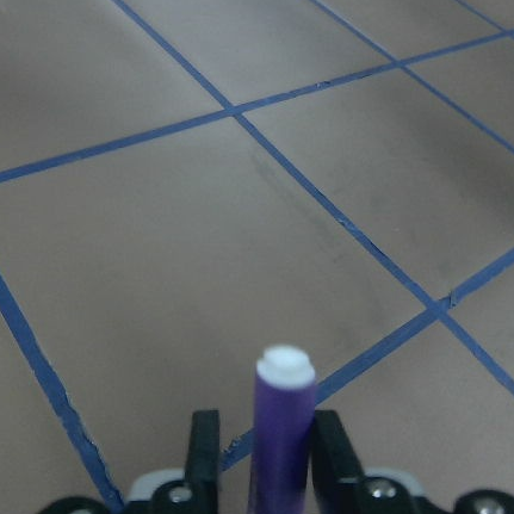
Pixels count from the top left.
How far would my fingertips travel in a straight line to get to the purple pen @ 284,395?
about 3.0 centimeters
